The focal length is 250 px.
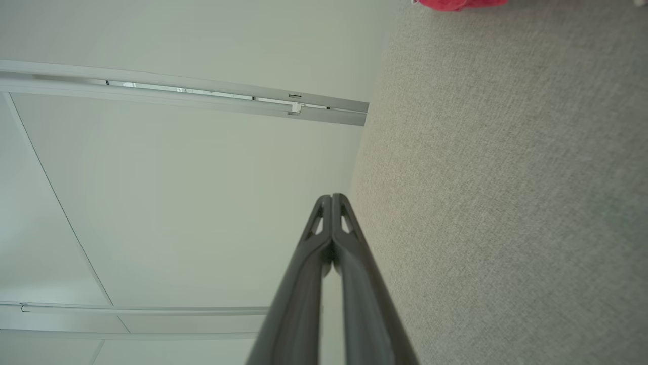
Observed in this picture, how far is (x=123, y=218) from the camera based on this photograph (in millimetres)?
769

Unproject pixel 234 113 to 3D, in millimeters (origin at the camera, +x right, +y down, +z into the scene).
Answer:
(-229, -176, 639)

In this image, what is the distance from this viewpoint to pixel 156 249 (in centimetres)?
84.5

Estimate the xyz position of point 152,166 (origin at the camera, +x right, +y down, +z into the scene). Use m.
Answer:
(-0.479, -0.044, 0.689)

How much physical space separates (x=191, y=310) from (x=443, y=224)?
1.149m

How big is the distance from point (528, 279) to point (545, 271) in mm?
12

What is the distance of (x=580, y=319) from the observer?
0.369 feet

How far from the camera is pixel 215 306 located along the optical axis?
103.0 cm

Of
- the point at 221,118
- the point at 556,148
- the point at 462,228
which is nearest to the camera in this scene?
the point at 556,148

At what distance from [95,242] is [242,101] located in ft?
2.347

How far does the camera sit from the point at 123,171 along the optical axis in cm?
68.9

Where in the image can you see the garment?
(458, 3)

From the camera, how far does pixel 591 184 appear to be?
114 millimetres

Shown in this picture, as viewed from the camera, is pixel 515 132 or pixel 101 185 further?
pixel 101 185

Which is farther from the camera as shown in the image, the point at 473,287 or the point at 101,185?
the point at 101,185

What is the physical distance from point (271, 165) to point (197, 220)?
316mm

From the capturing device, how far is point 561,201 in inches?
4.97

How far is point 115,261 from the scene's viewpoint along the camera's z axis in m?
0.856
